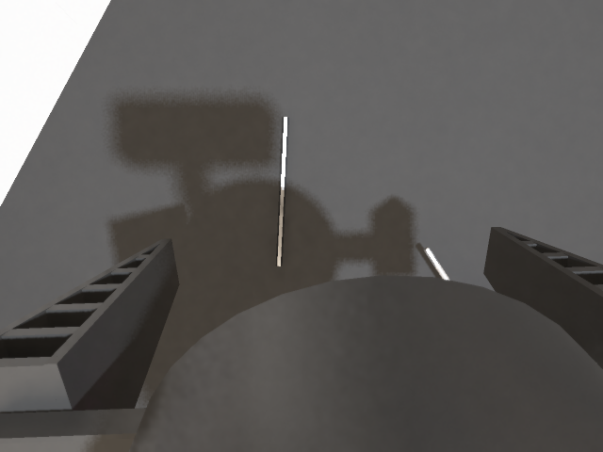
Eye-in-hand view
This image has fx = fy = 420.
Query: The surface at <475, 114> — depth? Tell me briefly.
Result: I'd say 20.6cm.
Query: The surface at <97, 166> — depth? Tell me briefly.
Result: I'd say 20.9cm.
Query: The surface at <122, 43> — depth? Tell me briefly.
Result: I'd say 19.9cm.
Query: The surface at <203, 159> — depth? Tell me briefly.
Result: I'd say 20.9cm.
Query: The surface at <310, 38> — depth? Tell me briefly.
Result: I'd say 20.0cm.
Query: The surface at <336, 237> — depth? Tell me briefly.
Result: I'd say 21.6cm.
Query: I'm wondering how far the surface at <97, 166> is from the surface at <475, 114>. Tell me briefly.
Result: 19.0cm or so.
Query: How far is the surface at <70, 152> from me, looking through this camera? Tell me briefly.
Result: I'd say 20.8cm.
